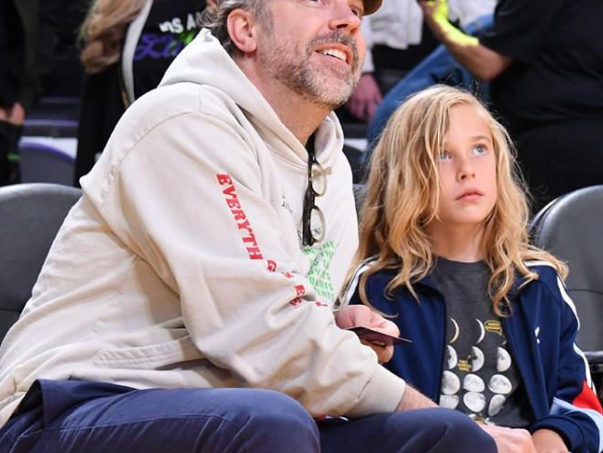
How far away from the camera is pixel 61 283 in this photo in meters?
4.60

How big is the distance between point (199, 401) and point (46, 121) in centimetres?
584

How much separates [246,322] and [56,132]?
5382mm

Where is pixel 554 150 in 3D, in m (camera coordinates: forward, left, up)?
(7.75, -0.72, 0.22)

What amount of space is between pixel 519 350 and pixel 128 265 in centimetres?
100

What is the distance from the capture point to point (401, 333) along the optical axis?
17.2ft

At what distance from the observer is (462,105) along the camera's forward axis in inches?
221

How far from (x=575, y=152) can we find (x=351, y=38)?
297 cm

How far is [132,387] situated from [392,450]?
438 mm

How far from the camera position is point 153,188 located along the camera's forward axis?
14.4ft

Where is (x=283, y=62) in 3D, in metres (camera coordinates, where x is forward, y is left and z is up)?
(4.82, 0.03, 0.29)

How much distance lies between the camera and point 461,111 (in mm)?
5573

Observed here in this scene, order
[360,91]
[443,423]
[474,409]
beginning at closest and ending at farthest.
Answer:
1. [443,423]
2. [474,409]
3. [360,91]

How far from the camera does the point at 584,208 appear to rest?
247 inches

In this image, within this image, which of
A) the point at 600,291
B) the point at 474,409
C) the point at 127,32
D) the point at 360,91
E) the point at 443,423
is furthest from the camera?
the point at 360,91

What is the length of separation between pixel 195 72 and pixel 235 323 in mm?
618

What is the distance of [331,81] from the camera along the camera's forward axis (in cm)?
479

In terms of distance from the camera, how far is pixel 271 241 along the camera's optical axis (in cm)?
440

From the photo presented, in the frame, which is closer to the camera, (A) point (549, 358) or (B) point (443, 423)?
(B) point (443, 423)

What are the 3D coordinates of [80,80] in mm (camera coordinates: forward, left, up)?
(10303, 832, 549)

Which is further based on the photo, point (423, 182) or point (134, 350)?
point (423, 182)

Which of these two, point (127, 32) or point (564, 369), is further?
point (127, 32)

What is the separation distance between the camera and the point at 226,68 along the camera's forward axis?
4714 millimetres
